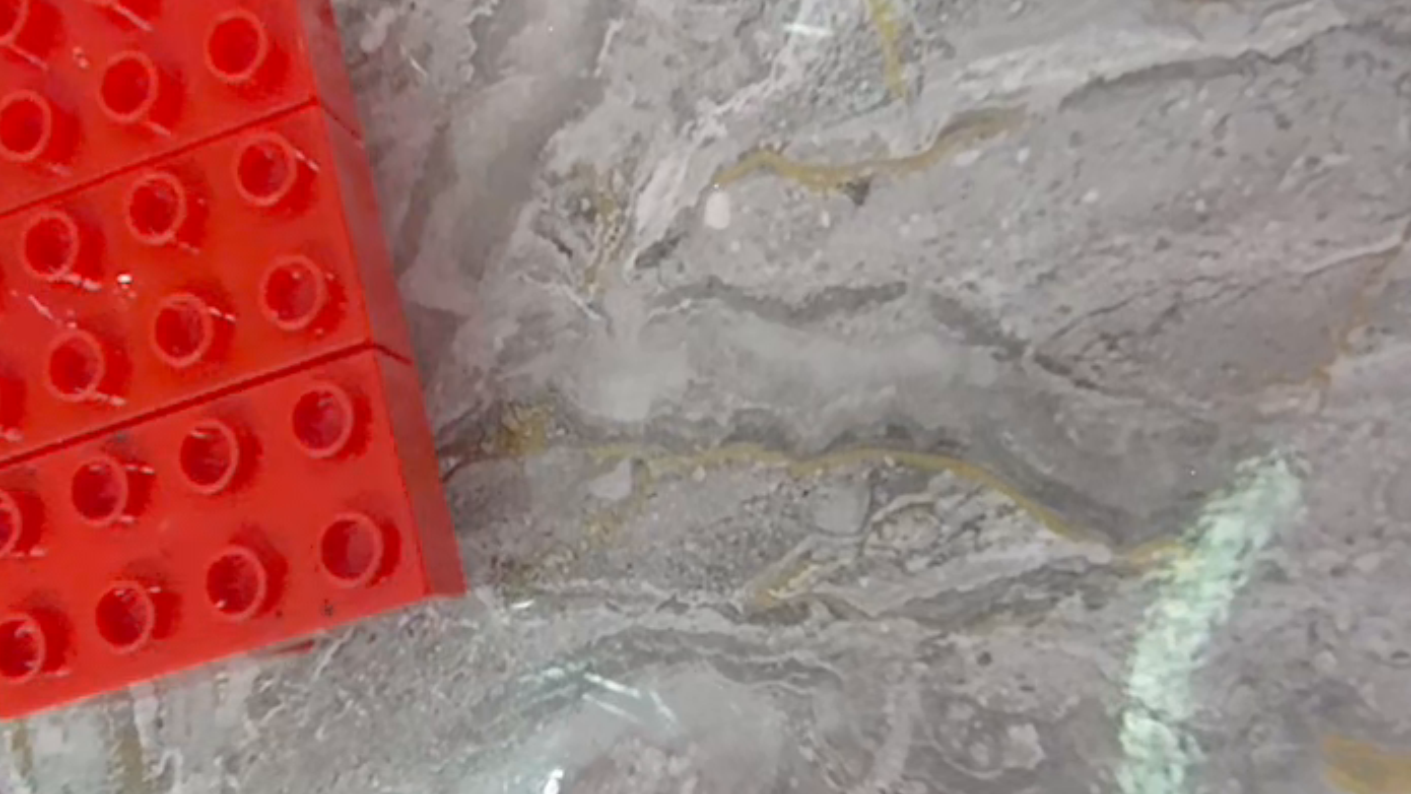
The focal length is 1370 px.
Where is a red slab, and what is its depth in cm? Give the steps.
Location: (228, 528)
Endpoints: (166, 413), (239, 654)
Span in pixels = √((239 - 166)² + (654 - 413)²) = 252 px
Real span ≈ 3.2 cm
Depth = focal length × real span / span in pixels = 1370 × 3.2 / 252 = 17.4 cm
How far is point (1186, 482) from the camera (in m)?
0.196
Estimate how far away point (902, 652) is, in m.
0.202
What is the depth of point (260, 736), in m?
0.220
